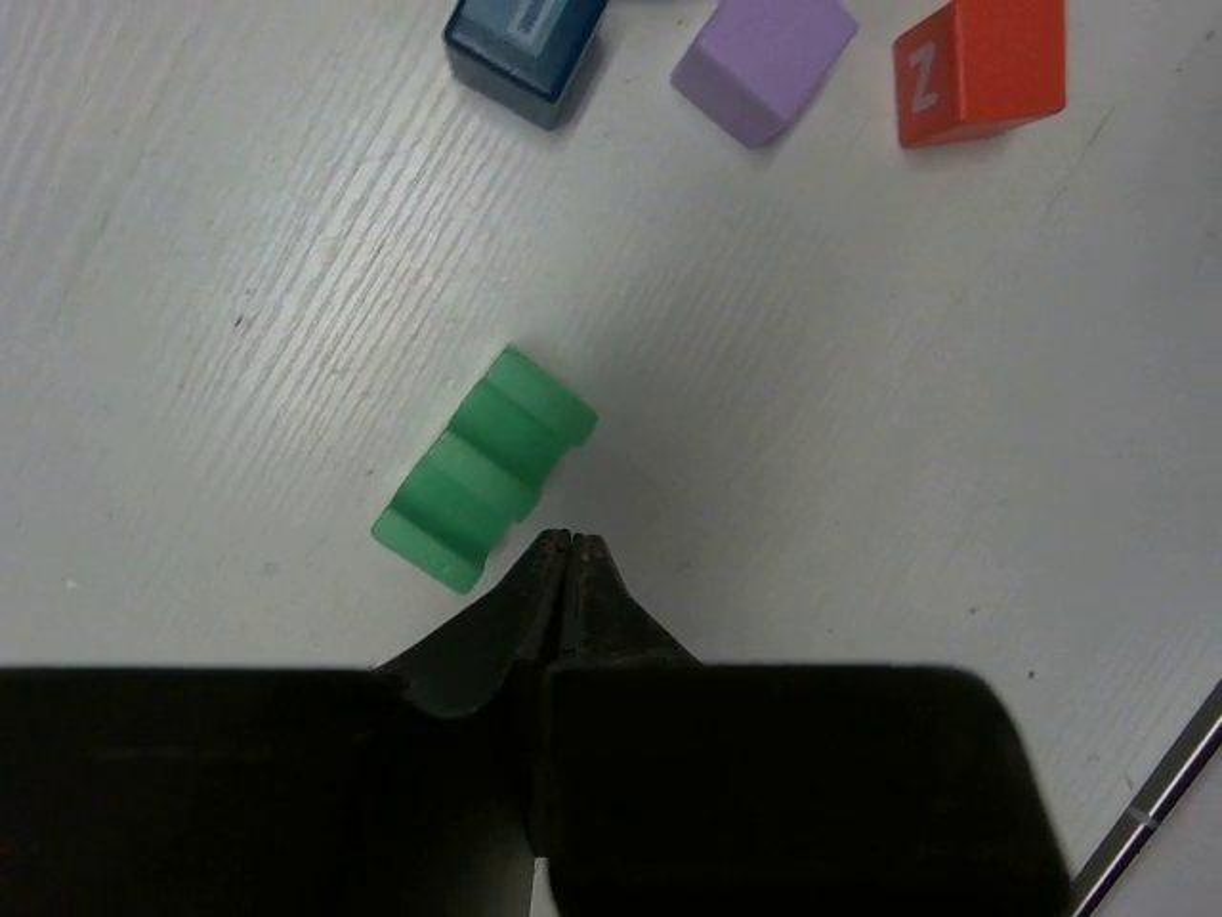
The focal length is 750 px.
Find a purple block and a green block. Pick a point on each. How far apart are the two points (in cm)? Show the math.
Purple block: pixel (757, 65), depth: about 17.7 cm
Green block: pixel (482, 478), depth: about 18.9 cm
Gap across the image: about 11.9 cm
Depth gap = 18.9 - 17.7 = 1.2 cm
Total distance = sqrt(gap across the image^2 + depth gap^2) = sqrt(11.9^2 + 1.2^2) = 12.0 cm
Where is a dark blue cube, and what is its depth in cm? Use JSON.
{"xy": [520, 52], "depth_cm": 17.0}
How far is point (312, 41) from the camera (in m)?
0.191
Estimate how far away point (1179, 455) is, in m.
0.245
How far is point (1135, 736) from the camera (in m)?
0.266
